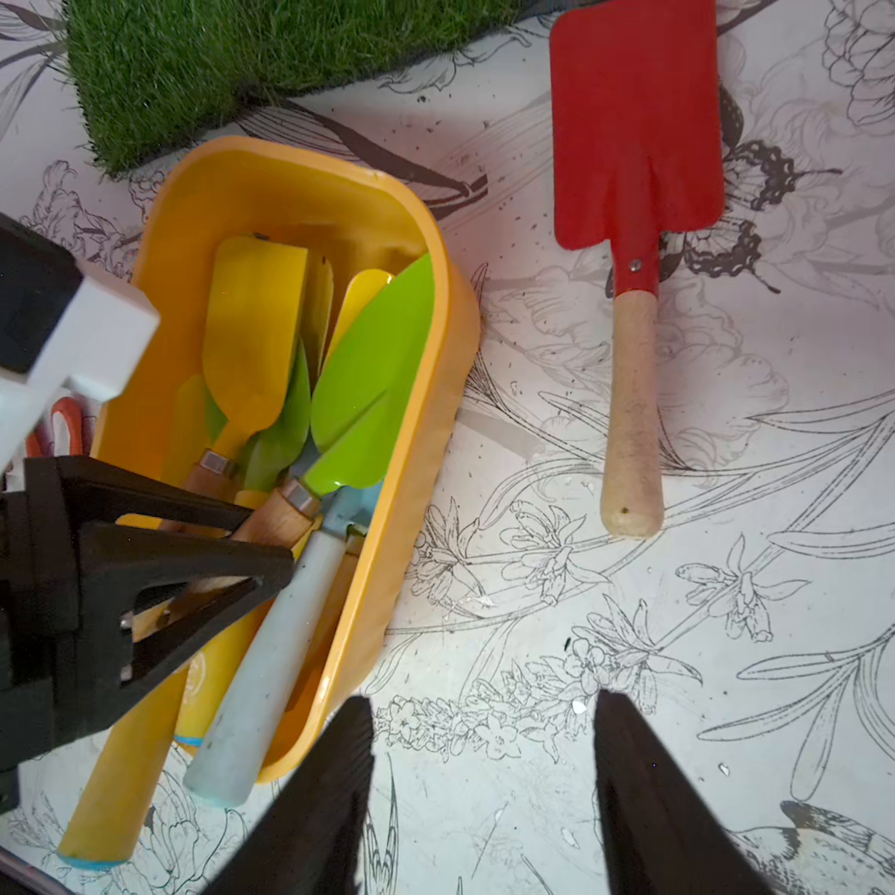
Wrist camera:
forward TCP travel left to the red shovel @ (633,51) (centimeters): 18.4
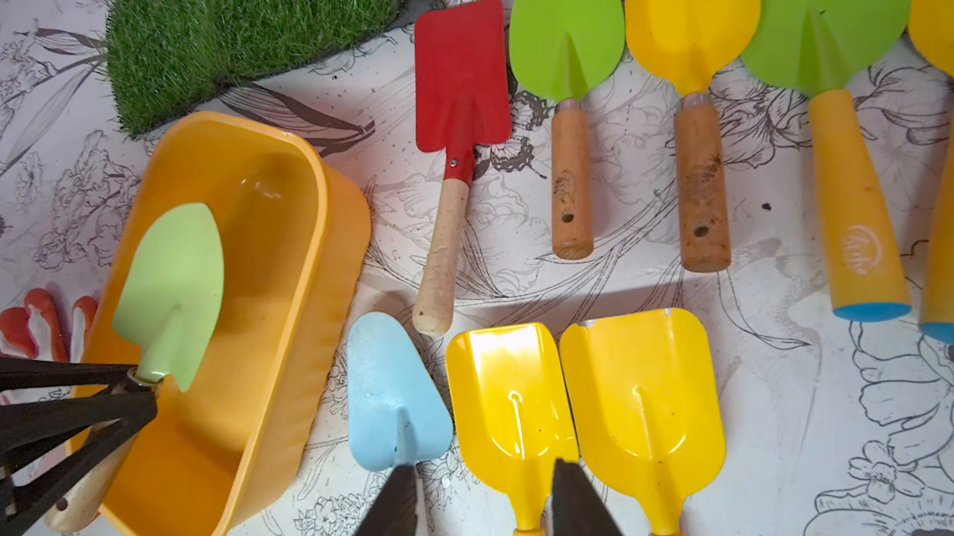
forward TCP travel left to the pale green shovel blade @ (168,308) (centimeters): 12.3
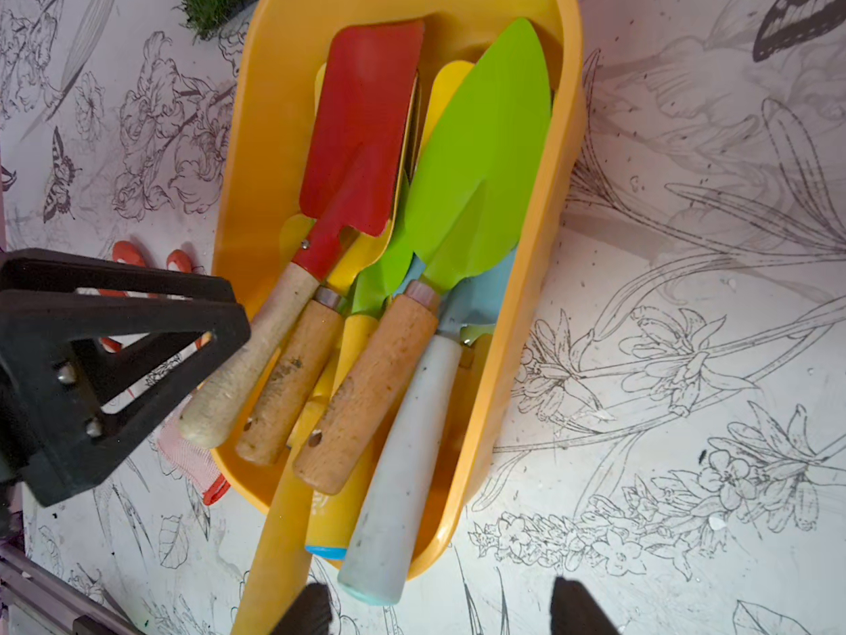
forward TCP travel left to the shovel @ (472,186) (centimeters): 14.8
